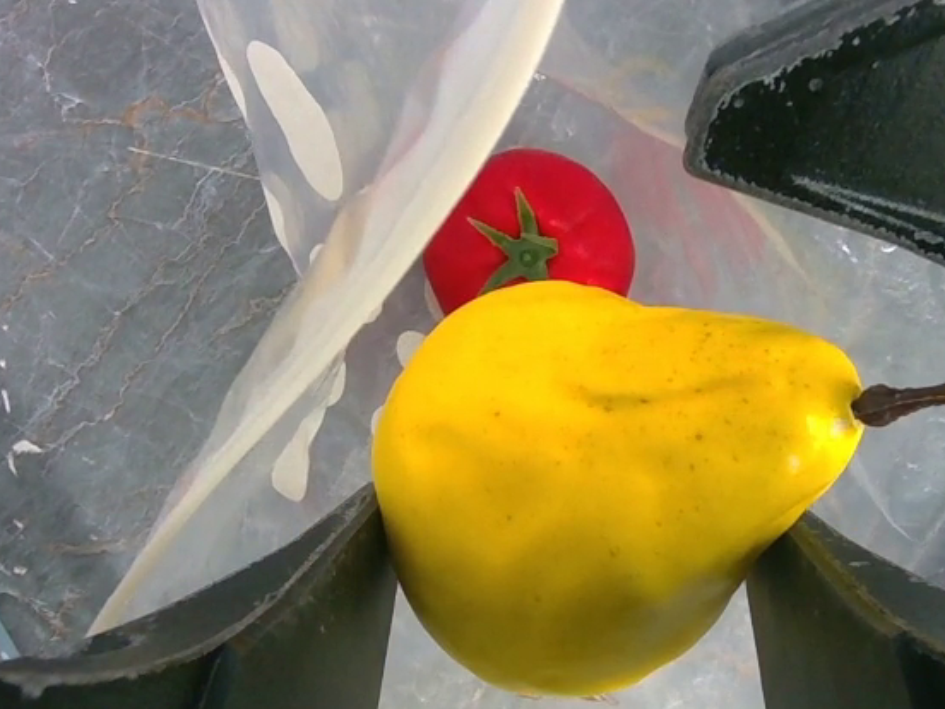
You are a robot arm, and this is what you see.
lateral delta fingertips to the tomato
left 15 mm
Would the tomato remain out ahead of the end effector after it moves 90 mm forward?
yes
